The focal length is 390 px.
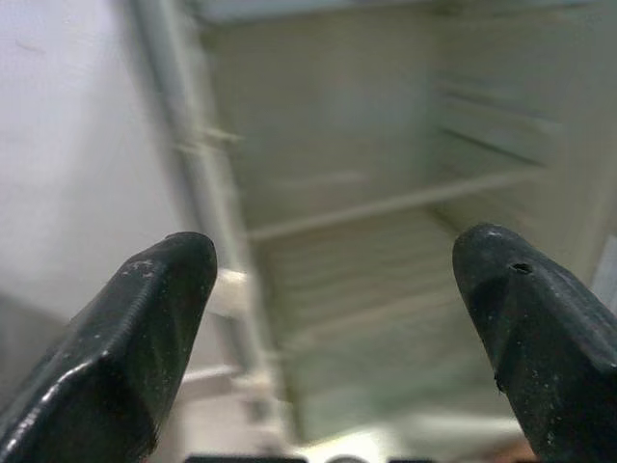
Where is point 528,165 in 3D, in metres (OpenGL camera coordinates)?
(0.276, 0.087, -0.492)

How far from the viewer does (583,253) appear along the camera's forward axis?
1.420ft

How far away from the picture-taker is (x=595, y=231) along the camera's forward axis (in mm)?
416

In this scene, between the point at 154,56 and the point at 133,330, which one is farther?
the point at 154,56

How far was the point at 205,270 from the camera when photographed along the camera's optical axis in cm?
9.7

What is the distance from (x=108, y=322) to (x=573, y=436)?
76 millimetres

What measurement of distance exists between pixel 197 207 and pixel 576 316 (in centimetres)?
28.6

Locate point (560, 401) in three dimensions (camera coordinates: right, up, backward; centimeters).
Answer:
(4.1, -2.7, -6.3)

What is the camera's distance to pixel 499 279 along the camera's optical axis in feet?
0.258

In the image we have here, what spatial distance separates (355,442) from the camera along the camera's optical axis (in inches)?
23.70

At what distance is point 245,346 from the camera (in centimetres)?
38.9

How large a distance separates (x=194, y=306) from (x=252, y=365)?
0.337 metres

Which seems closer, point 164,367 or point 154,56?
point 164,367

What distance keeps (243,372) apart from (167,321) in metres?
0.359

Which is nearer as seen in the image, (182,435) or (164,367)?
(164,367)

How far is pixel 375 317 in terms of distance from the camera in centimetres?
52.3

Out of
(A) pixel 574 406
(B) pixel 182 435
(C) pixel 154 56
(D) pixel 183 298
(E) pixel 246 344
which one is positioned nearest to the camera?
(A) pixel 574 406

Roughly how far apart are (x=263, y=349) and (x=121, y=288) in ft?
1.160

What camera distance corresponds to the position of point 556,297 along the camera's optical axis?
66 millimetres

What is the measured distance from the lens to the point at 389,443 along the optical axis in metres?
0.595

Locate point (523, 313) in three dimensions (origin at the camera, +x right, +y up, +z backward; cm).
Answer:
(3.9, -1.5, -7.2)

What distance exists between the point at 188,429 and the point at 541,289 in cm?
98.8

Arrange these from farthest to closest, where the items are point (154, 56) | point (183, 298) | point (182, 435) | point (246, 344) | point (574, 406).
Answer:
point (182, 435), point (246, 344), point (154, 56), point (183, 298), point (574, 406)
